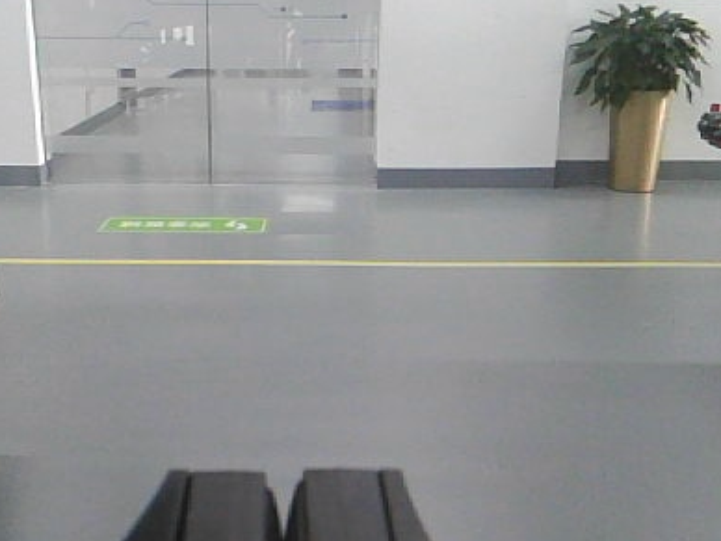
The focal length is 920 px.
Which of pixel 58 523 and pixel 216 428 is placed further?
pixel 216 428

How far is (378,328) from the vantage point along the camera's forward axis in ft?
9.76

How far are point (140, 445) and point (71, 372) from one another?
1.685 feet

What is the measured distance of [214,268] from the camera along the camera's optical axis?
3567 mm

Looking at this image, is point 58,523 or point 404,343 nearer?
point 58,523

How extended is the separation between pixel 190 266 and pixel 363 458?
170.6 cm

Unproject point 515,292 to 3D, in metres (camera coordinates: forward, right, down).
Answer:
(3.357, 0.549, 0.079)

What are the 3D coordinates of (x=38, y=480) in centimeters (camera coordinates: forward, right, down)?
(197.3, -71.0, 46.4)

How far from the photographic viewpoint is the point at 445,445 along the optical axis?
2202 mm

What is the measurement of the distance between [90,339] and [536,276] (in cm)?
169.4

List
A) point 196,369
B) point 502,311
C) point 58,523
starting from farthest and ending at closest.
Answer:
point 502,311 > point 196,369 > point 58,523

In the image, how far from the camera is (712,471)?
2.13m

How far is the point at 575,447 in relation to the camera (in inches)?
87.33

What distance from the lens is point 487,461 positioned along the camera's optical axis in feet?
6.98

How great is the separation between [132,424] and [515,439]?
0.93 m

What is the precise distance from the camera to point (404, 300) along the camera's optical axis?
10.612 ft

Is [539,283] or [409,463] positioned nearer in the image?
[409,463]

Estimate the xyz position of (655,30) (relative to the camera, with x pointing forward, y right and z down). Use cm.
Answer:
(475.1, 144.8, -119.1)

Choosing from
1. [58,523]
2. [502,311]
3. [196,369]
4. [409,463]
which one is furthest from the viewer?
[502,311]

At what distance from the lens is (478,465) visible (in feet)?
6.94

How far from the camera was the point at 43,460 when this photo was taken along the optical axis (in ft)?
6.75

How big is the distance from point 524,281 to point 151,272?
1.41 metres

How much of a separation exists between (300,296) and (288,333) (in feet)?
1.23
